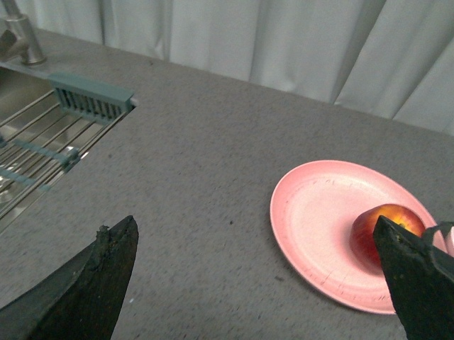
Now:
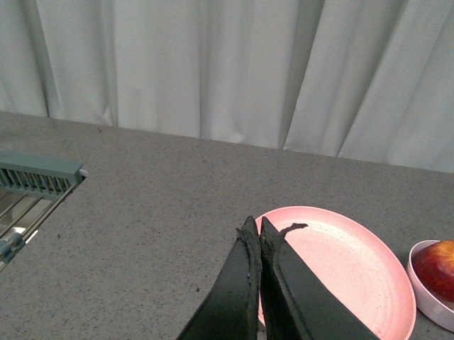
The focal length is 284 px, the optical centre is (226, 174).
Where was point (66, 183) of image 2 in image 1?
[117, 110]
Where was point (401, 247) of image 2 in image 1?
[443, 219]
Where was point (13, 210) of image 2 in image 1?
[69, 130]
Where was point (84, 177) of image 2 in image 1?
[133, 106]
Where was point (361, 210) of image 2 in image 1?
[407, 176]
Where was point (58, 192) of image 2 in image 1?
[109, 118]
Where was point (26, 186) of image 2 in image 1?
[82, 109]
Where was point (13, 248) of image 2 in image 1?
[70, 161]
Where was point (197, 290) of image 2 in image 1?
[230, 222]
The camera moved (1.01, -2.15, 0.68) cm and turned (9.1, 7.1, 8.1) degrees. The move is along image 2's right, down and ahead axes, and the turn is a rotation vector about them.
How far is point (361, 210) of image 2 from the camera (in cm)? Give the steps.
In image 1: (407, 176)
Lens distortion: small
Corrected for the turn = (407, 176) rotated by (-9.1, -7.1, -8.1) degrees = (364, 198)
Disparity in y = 198 - 210 = -12 px
Pixels from centre = 198 - 174 = 24 px
Depth = (focal length * move down - pixels from centre * move ahead) / disparity = (284 * (-2.15) - 24 * 0.68) / (-12) = (-610.6 - 16.32) / (-12) = -626.92 / (-12) = 52.2 cm
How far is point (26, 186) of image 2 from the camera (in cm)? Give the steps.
In image 1: (82, 109)
Lens distortion: small
Corrected for the turn = (82, 109) rotated by (-9.1, -7.1, -8.1) degrees = (33, 176)
Disparity in y = 176 - 186 = -10 px
Pixels from centre = 176 - 174 = 2 px
Depth = (focal length * move down - pixels from centre * move ahead) / disparity = (284 * (-2.15) - 2 * 0.68) / (-10) = (-610.6 - 1.36) / (-10) = -611.96 / (-10) = 61.2 cm
